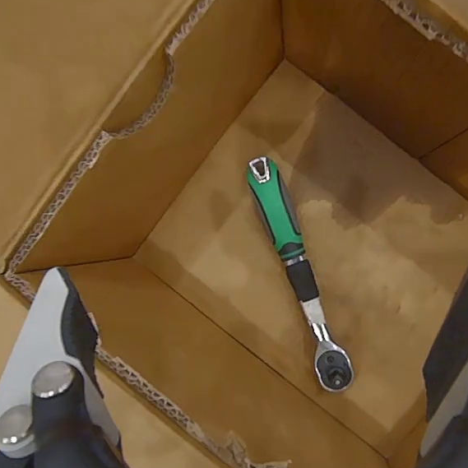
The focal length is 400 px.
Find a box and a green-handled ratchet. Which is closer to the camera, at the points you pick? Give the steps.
Box: pixel (350, 39), depth ≈ 24.2 cm
Green-handled ratchet: pixel (298, 274), depth ≈ 32.2 cm
Compare the depths: 24.2 < 32.2
Closer to the camera: box
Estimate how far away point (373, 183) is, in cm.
33.6
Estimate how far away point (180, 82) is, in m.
0.217
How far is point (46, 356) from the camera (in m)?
0.087
